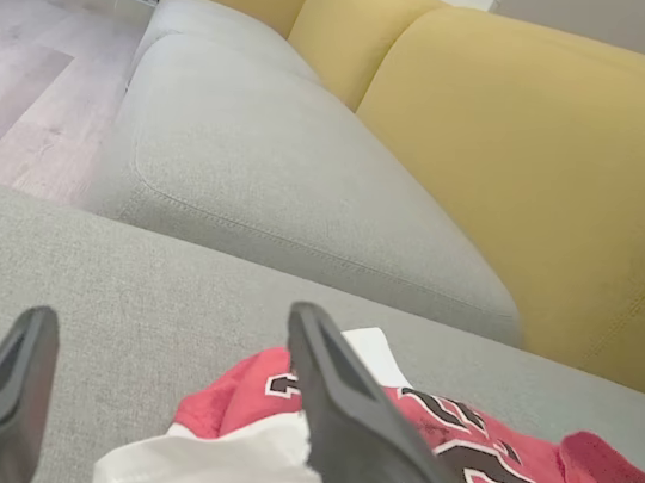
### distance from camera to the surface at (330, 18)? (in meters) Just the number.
2.27

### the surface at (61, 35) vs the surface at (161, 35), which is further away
surface at (61, 35)

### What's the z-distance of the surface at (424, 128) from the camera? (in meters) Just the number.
1.34

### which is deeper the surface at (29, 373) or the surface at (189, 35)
surface at (189, 35)

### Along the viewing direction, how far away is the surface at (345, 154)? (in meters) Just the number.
1.02

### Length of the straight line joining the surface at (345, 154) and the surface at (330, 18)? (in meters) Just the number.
1.43

